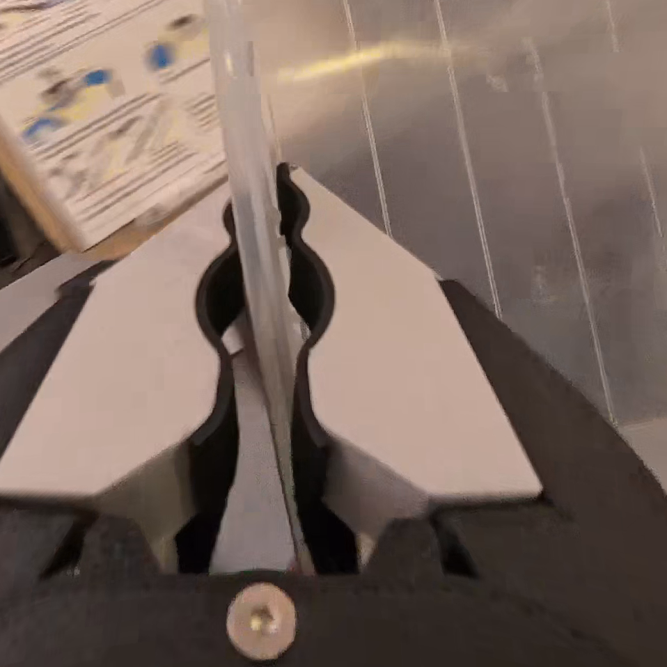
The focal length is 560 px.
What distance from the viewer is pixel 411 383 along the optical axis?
0.081 metres

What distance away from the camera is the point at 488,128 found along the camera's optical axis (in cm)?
20.3

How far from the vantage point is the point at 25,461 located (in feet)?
0.218

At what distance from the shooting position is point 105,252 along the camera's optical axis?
0.449 meters

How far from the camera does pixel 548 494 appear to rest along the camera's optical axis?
0.234 feet

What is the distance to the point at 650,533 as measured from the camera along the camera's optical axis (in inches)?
2.72

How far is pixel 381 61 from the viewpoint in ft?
0.632

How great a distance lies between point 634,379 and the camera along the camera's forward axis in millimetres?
222

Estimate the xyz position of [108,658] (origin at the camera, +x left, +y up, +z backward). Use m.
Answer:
(0.019, -0.026, -0.051)

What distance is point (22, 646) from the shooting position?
1.99 inches
